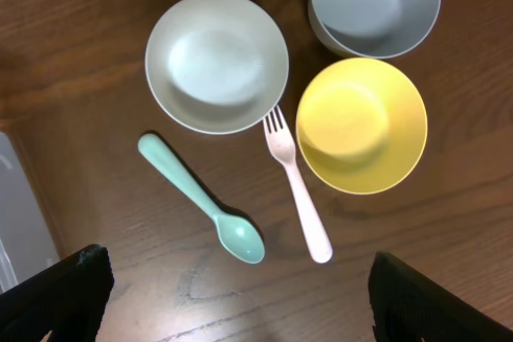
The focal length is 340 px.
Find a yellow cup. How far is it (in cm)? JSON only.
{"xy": [360, 112], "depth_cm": 33.7}
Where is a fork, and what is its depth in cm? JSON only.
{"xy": [276, 131], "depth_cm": 33.0}
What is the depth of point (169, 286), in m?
0.324
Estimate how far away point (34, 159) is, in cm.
31.5
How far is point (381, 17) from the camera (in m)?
0.339
